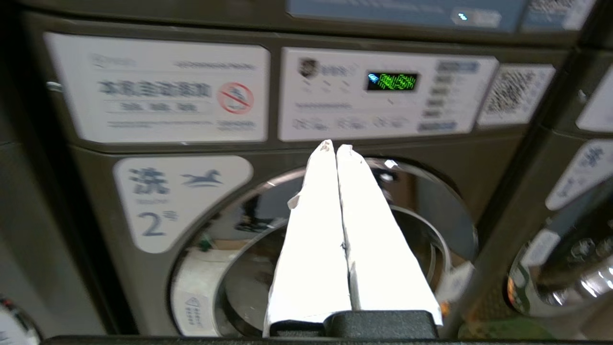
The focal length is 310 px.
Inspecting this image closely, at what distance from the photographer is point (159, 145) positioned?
0.359m

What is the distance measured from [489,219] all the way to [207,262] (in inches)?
23.83

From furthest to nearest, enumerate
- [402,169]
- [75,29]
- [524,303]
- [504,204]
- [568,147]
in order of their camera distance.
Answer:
[524,303] → [504,204] → [568,147] → [402,169] → [75,29]

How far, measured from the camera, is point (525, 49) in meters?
0.412

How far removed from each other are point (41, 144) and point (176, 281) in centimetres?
26.2

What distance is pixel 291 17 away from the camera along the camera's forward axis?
0.308 metres

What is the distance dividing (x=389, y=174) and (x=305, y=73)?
0.204 meters

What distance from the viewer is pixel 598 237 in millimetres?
748

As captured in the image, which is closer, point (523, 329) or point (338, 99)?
point (338, 99)

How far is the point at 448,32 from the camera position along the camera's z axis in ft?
1.183

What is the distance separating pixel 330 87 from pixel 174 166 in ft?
0.684

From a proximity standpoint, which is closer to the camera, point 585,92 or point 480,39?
point 480,39

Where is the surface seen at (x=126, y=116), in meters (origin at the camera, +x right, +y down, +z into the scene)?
(-0.191, -0.062, 0.331)

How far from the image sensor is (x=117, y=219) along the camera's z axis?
41.0 centimetres

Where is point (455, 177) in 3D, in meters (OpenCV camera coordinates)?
(0.251, 0.003, 0.525)

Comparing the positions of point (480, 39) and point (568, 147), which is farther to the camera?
point (568, 147)

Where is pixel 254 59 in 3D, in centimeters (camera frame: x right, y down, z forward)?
(-5.4, -11.9, 32.2)

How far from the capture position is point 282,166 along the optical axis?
0.411 m

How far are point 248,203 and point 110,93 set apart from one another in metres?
0.208

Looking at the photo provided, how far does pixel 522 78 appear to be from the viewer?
0.439m

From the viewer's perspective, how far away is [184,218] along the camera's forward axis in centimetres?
42.6

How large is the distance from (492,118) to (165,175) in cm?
46.7

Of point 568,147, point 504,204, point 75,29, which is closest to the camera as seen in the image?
point 75,29
